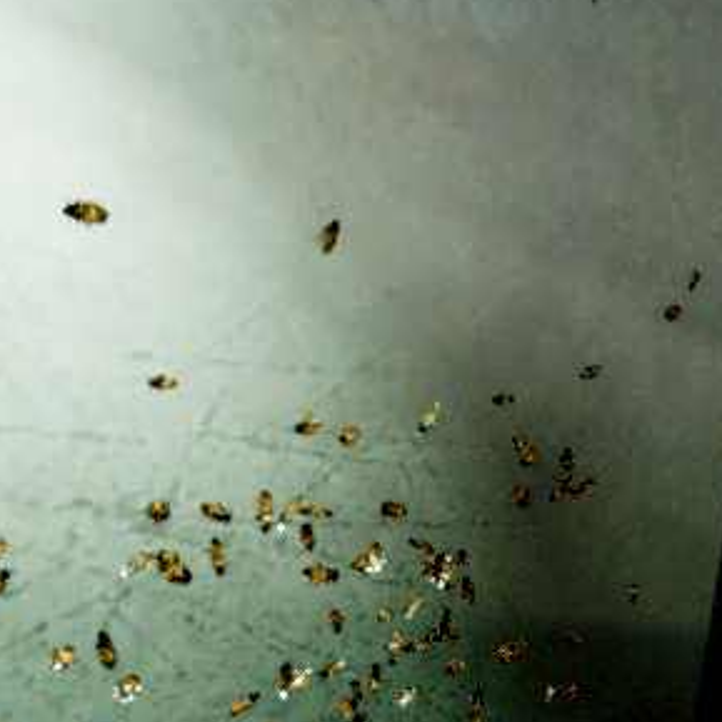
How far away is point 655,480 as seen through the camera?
113 centimetres

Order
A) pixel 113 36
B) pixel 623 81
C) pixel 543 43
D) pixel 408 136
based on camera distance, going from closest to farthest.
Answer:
pixel 113 36 < pixel 408 136 < pixel 543 43 < pixel 623 81

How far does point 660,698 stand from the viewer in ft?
3.95

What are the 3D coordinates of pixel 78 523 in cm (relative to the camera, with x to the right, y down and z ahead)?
(-24, 15, 77)

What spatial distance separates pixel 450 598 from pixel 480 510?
12cm

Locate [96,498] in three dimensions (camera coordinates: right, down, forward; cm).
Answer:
(-23, 13, 77)

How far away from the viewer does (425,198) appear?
90 cm

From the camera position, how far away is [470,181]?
3.02ft

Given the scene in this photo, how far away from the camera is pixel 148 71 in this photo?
29.9 inches

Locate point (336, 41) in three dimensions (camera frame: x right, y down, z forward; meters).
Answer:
(-0.01, -0.30, 0.83)

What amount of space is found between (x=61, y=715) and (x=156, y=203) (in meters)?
0.48

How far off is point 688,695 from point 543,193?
885 millimetres

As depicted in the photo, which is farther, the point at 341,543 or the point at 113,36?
the point at 341,543

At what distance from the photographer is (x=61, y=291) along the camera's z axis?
0.75 meters

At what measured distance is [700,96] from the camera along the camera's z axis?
1.08 meters

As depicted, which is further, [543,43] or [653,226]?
[653,226]

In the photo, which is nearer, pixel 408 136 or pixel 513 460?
pixel 408 136

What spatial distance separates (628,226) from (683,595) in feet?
1.98

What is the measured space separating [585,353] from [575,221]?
0.56 ft

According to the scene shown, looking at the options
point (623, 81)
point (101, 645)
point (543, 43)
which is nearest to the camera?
point (101, 645)

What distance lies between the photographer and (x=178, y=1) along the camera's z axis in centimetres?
77

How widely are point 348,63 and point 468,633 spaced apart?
2.20 feet

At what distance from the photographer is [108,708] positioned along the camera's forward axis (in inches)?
31.3
